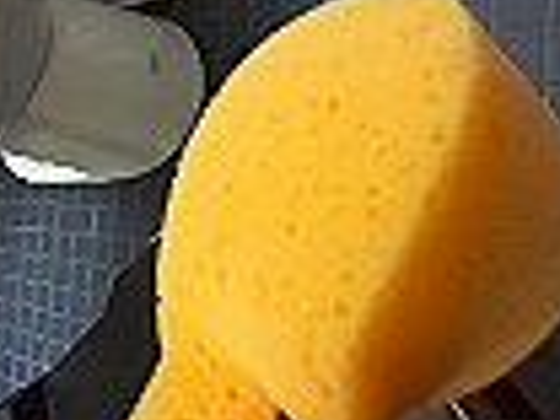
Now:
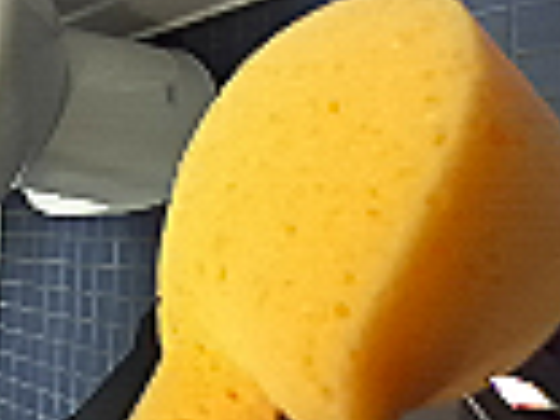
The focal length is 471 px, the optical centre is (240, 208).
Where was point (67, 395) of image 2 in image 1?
[38, 362]
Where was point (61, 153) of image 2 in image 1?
[42, 117]
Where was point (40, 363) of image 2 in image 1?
[15, 329]
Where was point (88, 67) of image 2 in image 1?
[72, 30]
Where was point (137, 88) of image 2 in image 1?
[120, 55]
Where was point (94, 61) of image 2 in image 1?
[77, 25]
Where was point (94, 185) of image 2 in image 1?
[75, 153]
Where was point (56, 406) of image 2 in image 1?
[30, 371]
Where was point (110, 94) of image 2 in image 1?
[93, 59]
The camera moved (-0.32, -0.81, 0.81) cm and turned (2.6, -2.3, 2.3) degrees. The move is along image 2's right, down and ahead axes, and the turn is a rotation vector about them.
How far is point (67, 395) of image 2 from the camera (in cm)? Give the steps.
Same point in image 1: (38, 362)
Lens distortion: small
With the camera's turn undone = (38, 362) rotated by (-2.6, 2.3, -2.3) degrees = (64, 391)
Shift in y = 391 - 395 = -4 px, too small to triangulate
Depth by eye ~ 91.0 cm
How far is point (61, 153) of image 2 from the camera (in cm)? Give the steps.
Same point in image 1: (42, 117)
Lens distortion: small
With the camera's turn undone = (42, 117) rotated by (-2.6, 2.3, -2.3) degrees = (62, 148)
Shift in y = 148 - 153 = -5 px, too small to triangulate
Depth by eye ~ 59.9 cm
